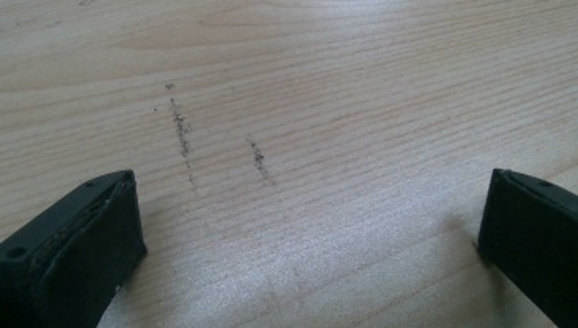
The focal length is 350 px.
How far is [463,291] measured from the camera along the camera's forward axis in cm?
9.2

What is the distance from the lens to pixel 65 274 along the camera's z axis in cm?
5.7

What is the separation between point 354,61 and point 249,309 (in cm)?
8.9

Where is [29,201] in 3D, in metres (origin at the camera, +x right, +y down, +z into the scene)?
(-0.077, 0.011, 0.099)

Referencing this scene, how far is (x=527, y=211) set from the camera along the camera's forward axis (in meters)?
0.076

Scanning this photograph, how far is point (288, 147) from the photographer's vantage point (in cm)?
11.0

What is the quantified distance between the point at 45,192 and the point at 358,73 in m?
0.108

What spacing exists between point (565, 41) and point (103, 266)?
0.549 feet

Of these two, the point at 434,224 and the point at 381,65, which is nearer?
the point at 434,224

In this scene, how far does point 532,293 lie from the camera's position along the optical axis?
7.7 centimetres

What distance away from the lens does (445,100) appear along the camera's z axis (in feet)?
0.392

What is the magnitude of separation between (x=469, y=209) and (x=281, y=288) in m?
0.058

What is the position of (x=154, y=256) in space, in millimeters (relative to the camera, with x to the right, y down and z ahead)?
(-37, 25, 94)

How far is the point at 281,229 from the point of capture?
98 millimetres

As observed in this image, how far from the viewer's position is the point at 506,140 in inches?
4.45

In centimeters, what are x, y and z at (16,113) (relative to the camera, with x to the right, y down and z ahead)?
(-9.2, -1.7, 11.2)

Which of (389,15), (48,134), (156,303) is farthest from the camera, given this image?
(389,15)

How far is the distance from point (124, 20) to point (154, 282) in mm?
101

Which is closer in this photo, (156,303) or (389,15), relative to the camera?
(156,303)

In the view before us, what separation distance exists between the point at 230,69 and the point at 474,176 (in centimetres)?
8.6

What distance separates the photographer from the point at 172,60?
0.124 m

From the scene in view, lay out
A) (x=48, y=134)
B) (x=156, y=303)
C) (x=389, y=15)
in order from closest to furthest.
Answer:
(x=156, y=303) → (x=48, y=134) → (x=389, y=15)
